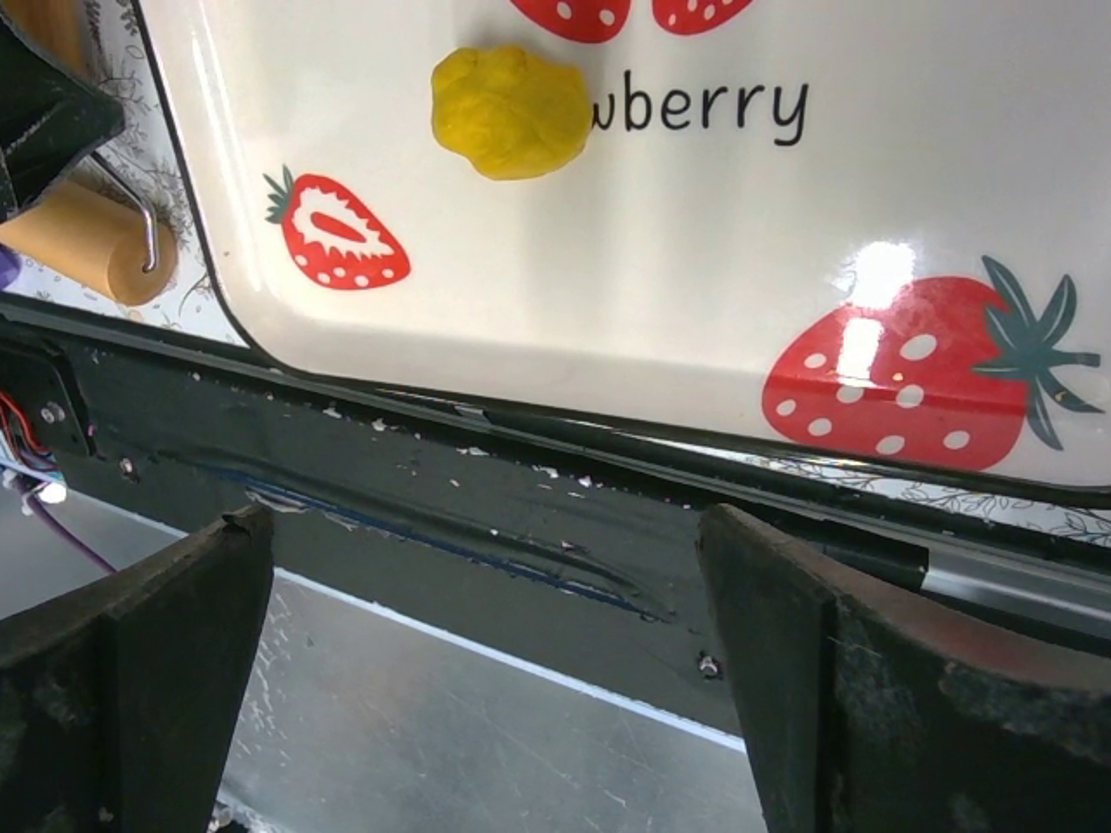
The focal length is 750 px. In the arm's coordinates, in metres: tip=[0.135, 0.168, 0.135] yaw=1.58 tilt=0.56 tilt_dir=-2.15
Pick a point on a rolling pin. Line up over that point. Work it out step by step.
Rolling pin: at (75, 233)
Spot straight below the gripper: (671, 289)
Error right in the image ≈ -0.253 m
Error up in the image ≈ -0.007 m, ignoring height (the point only appears above the landing spot because of the viewpoint)
Image right, in the arm's axes = (cos(yaw), sin(yaw)) = (cos(1.58), sin(1.58)) = (-0.009, 1.000)
Image up, in the arm's axes = (-sin(yaw), cos(yaw)) = (-1.000, -0.009)
Move = error right × image right + error up × image up = -0.253 × (-0.009, 1.000) + (-0.007) × (-1.000, -0.009) = (0.009, -0.253) m
New position = tip + move = (0.135, 0.168) + (0.009, -0.253) = (0.144, -0.085) m
Distance to move = √(0.009² + (-0.253)²) = 0.253 m
Lined up before moving (within 0.02 m)? 0.253 ≥ 0.02, so no
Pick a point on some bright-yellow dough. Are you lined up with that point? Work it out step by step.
Bright-yellow dough: at (511, 99)
Spot straight below the gripper: (671, 289)
Error right in the image ≈ -0.045 m
Error up in the image ≈ 0.059 m
Image right, in the arm's axes = (cos(yaw), sin(yaw)) = (cos(1.58), sin(1.58)) = (-0.009, 1.000)
Image up, in the arm's axes = (-sin(yaw), cos(yaw)) = (-1.000, -0.009)
Move = error right × image right + error up × image up = -0.045 × (-0.009, 1.000) + 0.059 × (-1.000, -0.009) = (-0.059, -0.046) m
New position = tip + move = (0.135, 0.168) + (-0.059, -0.046) = (0.076, 0.122) m
Distance to move = √((-0.059)² + (-0.046)²) = 0.075 m
Lined up (within 0.02 m)? 0.075 ≥ 0.02, so no
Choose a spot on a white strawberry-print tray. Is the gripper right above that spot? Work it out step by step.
White strawberry-print tray: at (863, 252)
Spot straight below the gripper: (671, 289)
Error right in the image ≈ 0.053 m
Error up in the image ≈ 0.022 m
Image right, in the arm's axes = (cos(yaw), sin(yaw)) = (cos(1.58), sin(1.58)) = (-0.009, 1.000)
Image up, in the arm's axes = (-sin(yaw), cos(yaw)) = (-1.000, -0.009)
Move = error right × image right + error up × image up = 0.053 × (-0.009, 1.000) + 0.022 × (-1.000, -0.009) = (-0.022, 0.053) m
New position = tip + move = (0.135, 0.168) + (-0.022, 0.053) = (0.113, 0.221) m
Distance to move = √((-0.022)² + 0.053²) = 0.057 m
Lined up (within 0.02 m)? 0.057 ≥ 0.02, so no
